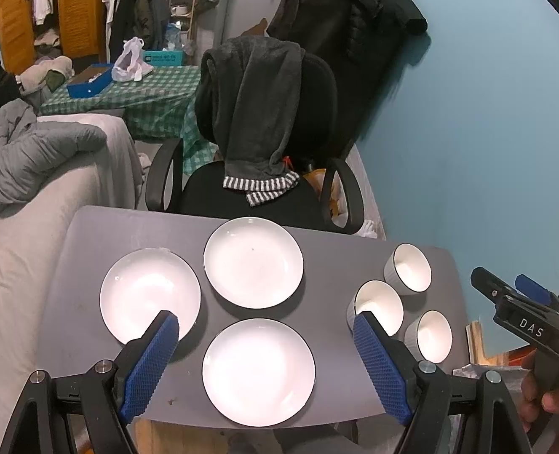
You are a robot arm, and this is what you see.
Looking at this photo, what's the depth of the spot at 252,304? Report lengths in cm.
roughly 39.2 cm
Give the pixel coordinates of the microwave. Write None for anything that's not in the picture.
None
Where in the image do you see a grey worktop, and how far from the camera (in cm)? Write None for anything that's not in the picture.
330,364, 39.8 cm
